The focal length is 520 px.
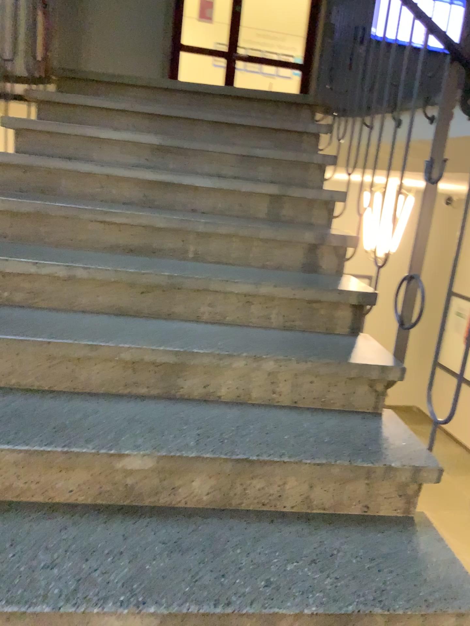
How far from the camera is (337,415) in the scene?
5.18 ft

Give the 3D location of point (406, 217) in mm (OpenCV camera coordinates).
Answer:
(564, -290, 1710)

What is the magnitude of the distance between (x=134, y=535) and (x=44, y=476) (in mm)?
270

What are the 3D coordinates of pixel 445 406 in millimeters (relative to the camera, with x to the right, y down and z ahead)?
(579, 274, 1429)

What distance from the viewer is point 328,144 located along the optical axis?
2.99m

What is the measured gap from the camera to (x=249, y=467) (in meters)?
1.31

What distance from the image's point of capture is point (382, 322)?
1.79 metres

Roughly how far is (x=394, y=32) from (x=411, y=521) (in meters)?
1.61

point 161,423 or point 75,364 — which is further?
point 75,364

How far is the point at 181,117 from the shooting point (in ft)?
9.23

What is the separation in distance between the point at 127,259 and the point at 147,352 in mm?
534

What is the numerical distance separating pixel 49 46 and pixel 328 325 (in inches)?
90.1

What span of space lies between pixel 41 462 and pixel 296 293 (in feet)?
3.19

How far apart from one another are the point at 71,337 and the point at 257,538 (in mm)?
756

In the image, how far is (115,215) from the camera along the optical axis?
1995 mm

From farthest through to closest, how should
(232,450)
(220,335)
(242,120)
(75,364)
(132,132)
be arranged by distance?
(242,120) → (132,132) → (220,335) → (75,364) → (232,450)

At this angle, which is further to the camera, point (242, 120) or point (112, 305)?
point (242, 120)

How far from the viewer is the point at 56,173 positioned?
223cm

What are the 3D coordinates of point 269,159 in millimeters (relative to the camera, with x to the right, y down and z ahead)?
(173, -726, 2572)

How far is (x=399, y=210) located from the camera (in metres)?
1.77

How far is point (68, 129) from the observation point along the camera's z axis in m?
2.60

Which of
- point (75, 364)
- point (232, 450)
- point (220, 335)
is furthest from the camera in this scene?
point (220, 335)

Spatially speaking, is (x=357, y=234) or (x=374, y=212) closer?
(x=374, y=212)
